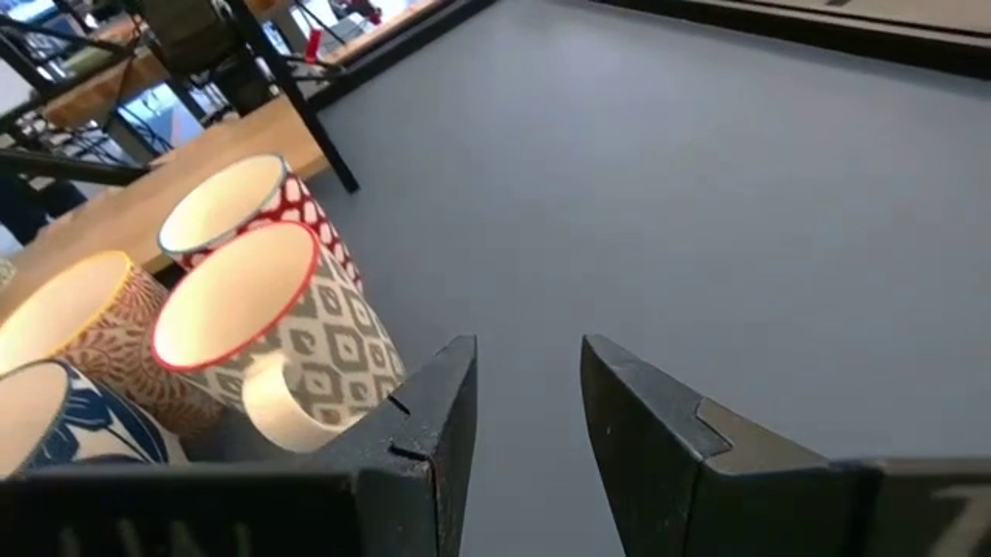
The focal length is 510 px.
Q1. Along the gripper's axis, how far is the blue-flowered mug at (70, 423) ahead of the jaws?
A1. 3 inches

Q2. How much does the wrist need to advance for the fingertips to be even with the yellow-rimmed patterned mug at (81, 324)?
A2. 6 inches

Q3. Checking alignment with the blue-flowered mug at (70, 423): does the arm go left or right?
A3. left

Q4. Sideways move to line up with the yellow-rimmed patterned mug at (81, 324), please.
A4. 10 inches to the left

Q5. In the end effector frame, what up/down move lines me up with the blue-flowered mug at (70, 423)?
A5. 3 inches down

